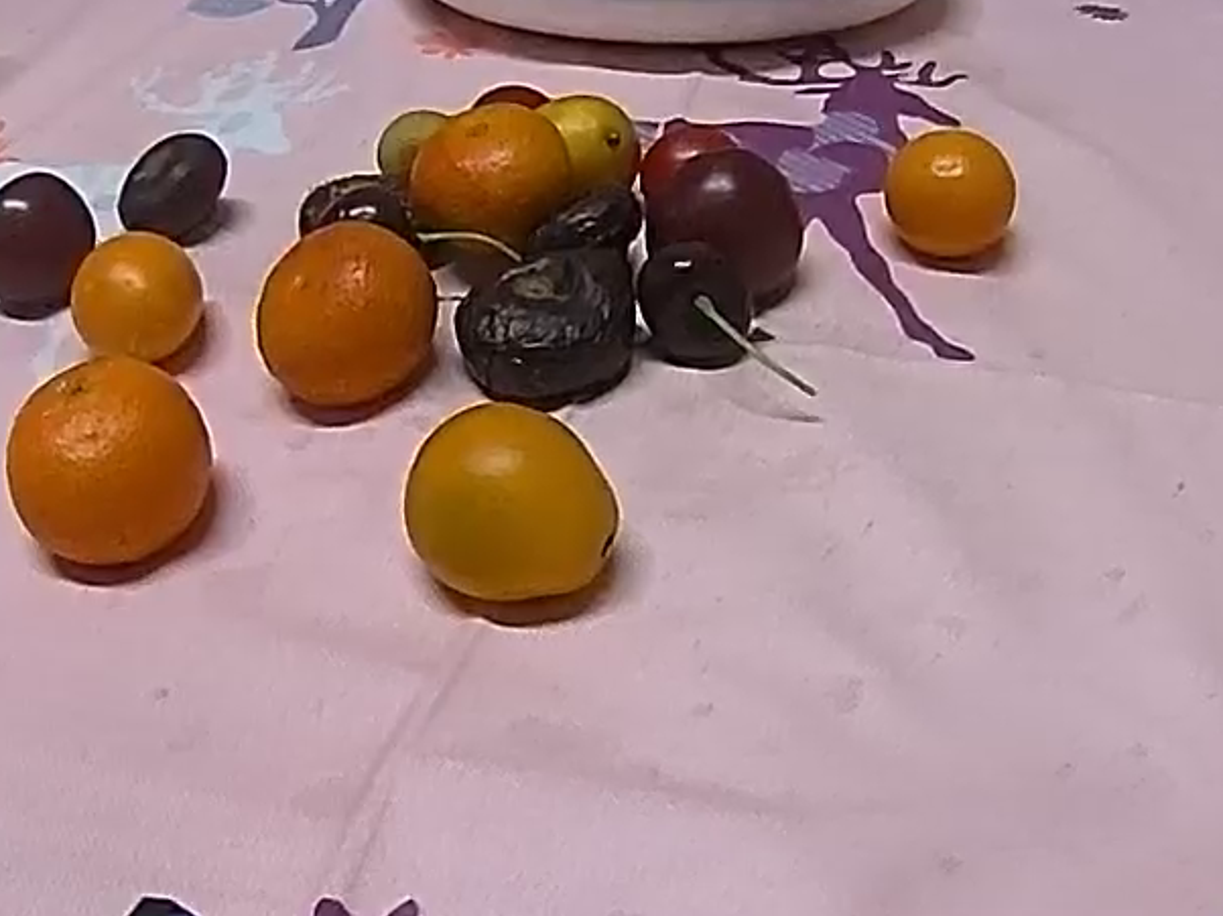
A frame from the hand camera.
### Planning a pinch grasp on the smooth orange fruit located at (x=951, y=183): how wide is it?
~3.7cm

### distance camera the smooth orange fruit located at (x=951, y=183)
~33.3cm

